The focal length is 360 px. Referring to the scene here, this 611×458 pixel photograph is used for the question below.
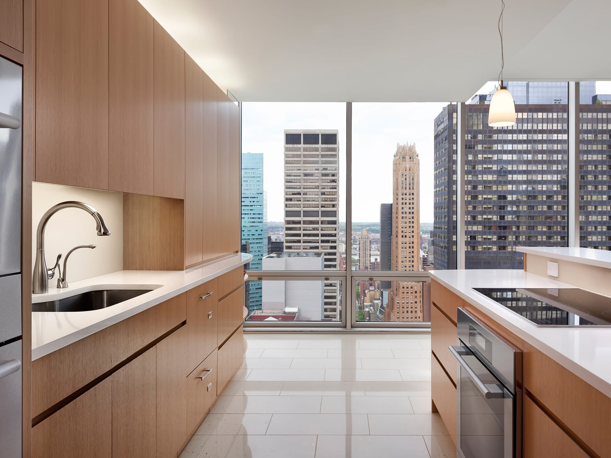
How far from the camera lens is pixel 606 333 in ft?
3.46

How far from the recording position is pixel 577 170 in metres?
3.76

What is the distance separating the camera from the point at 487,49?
2.74 meters

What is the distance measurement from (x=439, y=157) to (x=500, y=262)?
1.37m

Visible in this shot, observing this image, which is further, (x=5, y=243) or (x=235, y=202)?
(x=235, y=202)

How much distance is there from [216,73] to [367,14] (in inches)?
62.3

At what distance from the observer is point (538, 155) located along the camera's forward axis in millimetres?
3829

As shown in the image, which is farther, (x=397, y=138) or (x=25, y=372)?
(x=397, y=138)

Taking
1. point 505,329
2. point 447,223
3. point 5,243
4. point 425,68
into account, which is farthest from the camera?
point 447,223

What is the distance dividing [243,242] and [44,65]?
3.05 m

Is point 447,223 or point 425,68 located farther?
point 447,223

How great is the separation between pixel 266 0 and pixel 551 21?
1.99 meters

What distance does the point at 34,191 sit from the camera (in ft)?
5.58

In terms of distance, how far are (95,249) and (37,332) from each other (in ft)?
3.71

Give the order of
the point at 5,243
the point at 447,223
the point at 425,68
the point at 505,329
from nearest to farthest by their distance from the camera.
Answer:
the point at 5,243 < the point at 505,329 < the point at 425,68 < the point at 447,223

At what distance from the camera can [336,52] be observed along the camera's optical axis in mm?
2844

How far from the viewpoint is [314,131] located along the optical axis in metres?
4.15

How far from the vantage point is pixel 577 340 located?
39.2 inches

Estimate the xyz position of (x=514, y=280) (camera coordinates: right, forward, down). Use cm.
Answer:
(120, 201, 29)

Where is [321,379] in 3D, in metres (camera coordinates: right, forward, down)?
(0.13, 2.84, 1.20)

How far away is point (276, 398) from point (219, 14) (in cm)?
264

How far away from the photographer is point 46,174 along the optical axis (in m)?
1.26

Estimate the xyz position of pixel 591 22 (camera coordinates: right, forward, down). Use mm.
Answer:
(2109, 2565, -1528)
